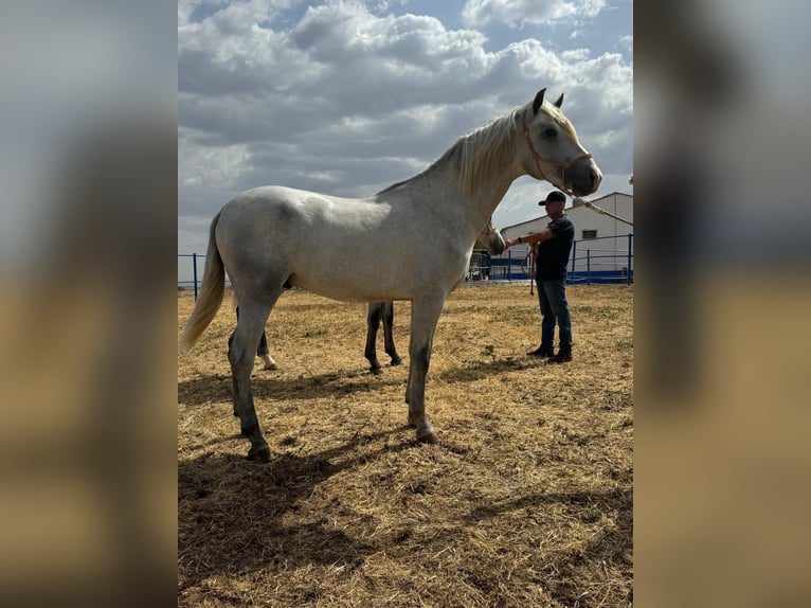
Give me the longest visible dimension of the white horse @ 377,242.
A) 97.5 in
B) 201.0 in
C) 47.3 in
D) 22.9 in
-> A
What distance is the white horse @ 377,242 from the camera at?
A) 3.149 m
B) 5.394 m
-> A
